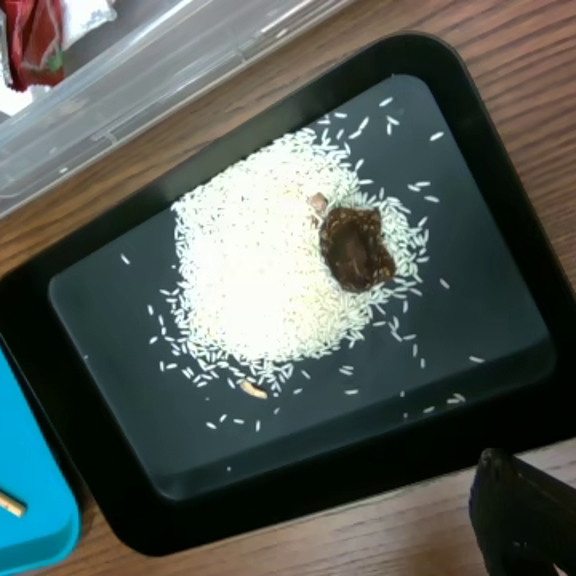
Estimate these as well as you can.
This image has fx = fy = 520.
[INFO] the black tray real width: 277 mm
